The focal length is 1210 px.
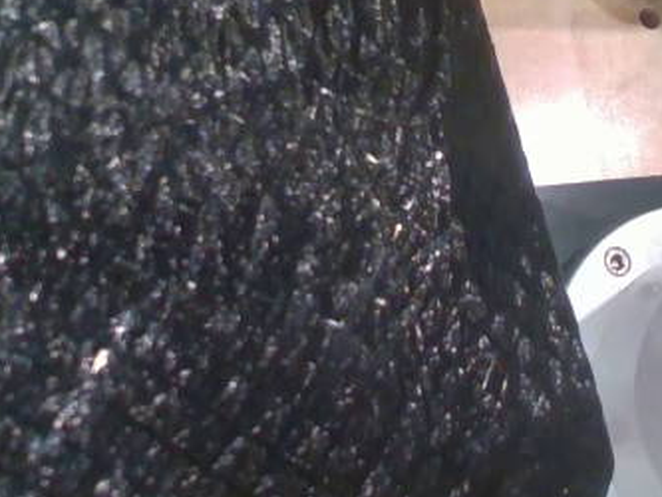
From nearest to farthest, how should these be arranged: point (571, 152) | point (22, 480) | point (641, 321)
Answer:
point (22, 480), point (641, 321), point (571, 152)

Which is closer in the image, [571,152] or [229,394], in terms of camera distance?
[229,394]

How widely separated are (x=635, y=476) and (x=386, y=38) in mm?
147

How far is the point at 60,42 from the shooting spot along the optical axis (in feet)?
0.741

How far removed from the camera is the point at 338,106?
0.794 ft

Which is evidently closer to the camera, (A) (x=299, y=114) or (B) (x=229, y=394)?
(B) (x=229, y=394)

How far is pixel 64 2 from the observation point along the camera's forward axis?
0.752 feet

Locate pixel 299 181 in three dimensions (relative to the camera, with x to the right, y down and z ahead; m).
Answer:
(-0.006, -0.013, 0.232)

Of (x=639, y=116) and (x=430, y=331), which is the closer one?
(x=430, y=331)

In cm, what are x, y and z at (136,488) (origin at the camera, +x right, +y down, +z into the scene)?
(-3.3, 4.1, 20.5)

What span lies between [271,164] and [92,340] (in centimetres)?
4.9

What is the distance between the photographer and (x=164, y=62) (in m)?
0.232

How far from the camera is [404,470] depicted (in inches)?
8.83

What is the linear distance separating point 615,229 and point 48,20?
7.43 inches

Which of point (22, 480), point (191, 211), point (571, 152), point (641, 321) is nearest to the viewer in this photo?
point (22, 480)

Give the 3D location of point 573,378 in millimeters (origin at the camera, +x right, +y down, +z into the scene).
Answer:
(49, 26, 247)

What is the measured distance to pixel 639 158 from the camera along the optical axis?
38.0 cm

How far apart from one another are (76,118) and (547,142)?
0.187 meters

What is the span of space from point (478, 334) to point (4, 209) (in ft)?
0.304

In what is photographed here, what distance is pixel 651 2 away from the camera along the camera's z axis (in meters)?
0.396

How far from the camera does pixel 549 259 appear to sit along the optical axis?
256mm

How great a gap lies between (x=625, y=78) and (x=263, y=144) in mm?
189

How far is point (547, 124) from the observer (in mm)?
371
